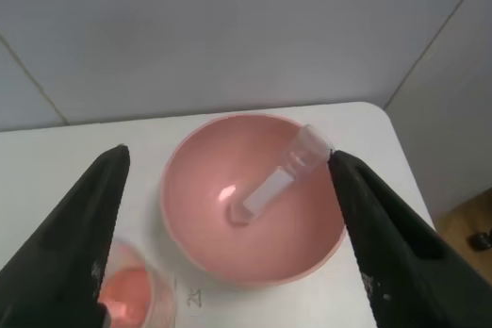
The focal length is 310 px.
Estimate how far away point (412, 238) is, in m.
0.084
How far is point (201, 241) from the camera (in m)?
0.272
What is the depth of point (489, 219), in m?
0.977
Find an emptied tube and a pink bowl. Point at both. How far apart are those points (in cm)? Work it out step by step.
Emptied tube: at (306, 154), depth ≈ 27.2 cm
Pink bowl: at (265, 253), depth ≈ 27.7 cm
Difference across the image ≈ 9.6 cm
Depth difference = 27.7 − 27.2 = 0.5 cm
Distance = √(difference across the image² + depth difference²) = √(9.6² + 0.5²) = 9.6 cm
